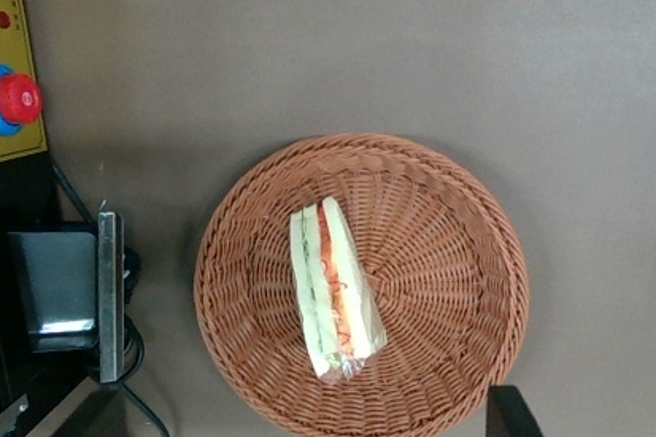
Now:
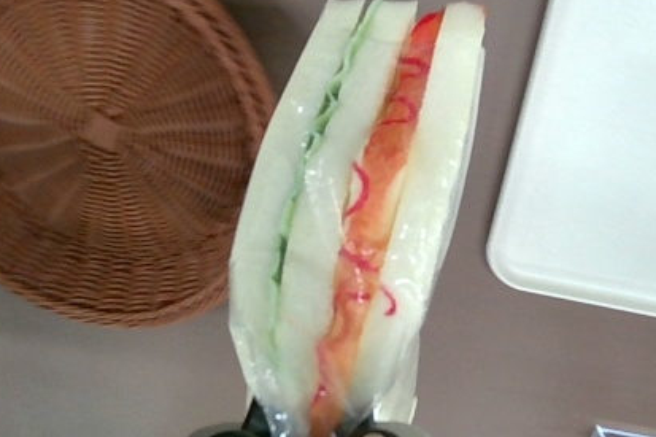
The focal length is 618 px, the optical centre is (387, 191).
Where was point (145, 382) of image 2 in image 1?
out of view
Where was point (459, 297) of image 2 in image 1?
[652, 379]
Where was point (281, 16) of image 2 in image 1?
[497, 178]
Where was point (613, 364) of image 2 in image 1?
out of view
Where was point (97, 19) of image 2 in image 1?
[359, 199]
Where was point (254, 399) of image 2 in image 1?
on the gripper
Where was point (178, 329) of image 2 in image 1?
out of view
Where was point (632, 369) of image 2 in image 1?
out of view
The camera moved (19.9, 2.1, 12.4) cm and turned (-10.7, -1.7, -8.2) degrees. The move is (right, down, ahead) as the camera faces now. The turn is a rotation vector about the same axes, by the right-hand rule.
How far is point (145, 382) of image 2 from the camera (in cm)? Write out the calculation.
Same point in image 1: out of view, so can't triangulate
Depth by eye ≈ 57.3 cm
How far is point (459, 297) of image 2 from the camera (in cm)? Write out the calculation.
Same point in image 1: (652, 379)
Lens distortion: small
With the camera's turn undone = (652, 379) rotated by (10.7, 1.7, 8.2) degrees = (641, 296)
Parallax in x = 641 − 459 = 182 px
Pixels from centre = 641 − 387 = 254 px
Depth = (focal length × move right − pixels from centre × move ahead) / parallax = (618 × 19.9 − 254 × 12.4) / 182 = (12298.2 − 3149.6) / 182 = 9148.6 / 182 = 50.3 cm
